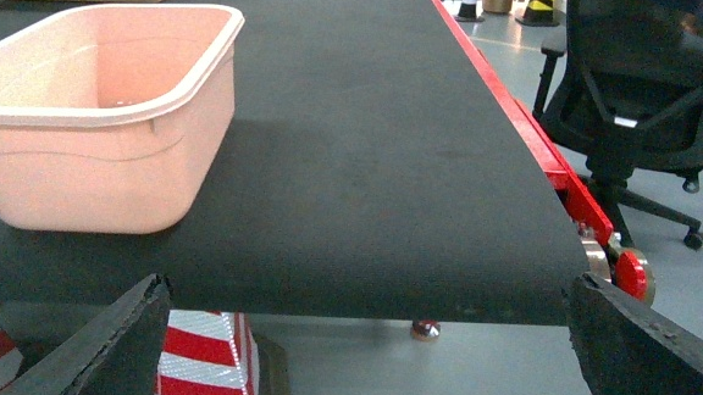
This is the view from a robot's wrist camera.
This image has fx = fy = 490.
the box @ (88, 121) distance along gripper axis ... 26.3 centimetres
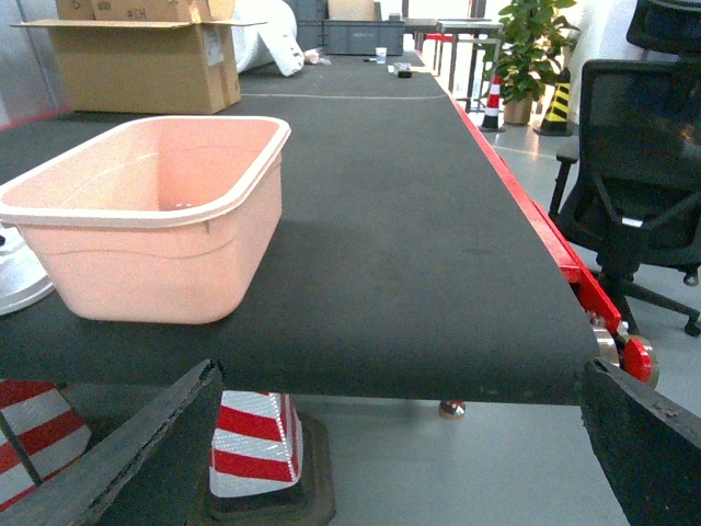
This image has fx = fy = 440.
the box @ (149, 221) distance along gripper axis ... 26.2 centimetres
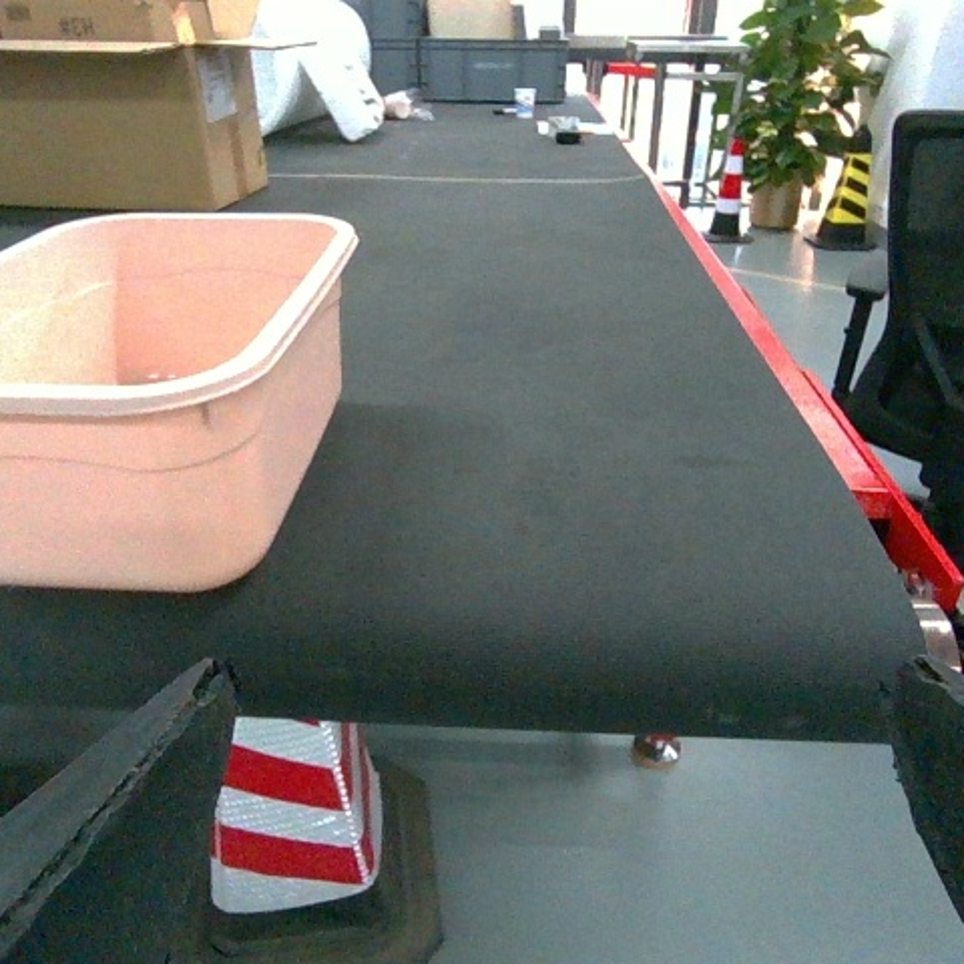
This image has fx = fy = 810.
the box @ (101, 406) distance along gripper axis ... 26.3 centimetres
